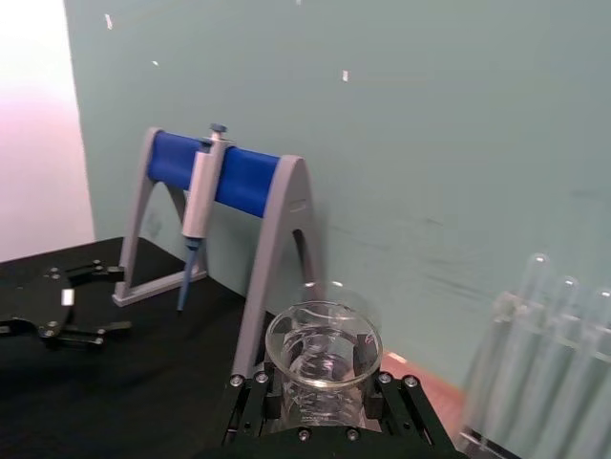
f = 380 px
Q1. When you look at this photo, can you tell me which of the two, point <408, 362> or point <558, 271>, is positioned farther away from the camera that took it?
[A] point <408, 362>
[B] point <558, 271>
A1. A

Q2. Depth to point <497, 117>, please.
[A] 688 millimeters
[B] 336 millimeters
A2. B

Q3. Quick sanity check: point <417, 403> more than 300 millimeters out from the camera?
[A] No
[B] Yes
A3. A

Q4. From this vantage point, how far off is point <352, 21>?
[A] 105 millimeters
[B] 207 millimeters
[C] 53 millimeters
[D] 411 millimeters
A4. D

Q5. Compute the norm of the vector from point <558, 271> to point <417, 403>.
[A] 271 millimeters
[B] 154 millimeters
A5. A

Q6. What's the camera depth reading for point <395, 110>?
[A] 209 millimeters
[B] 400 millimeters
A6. B

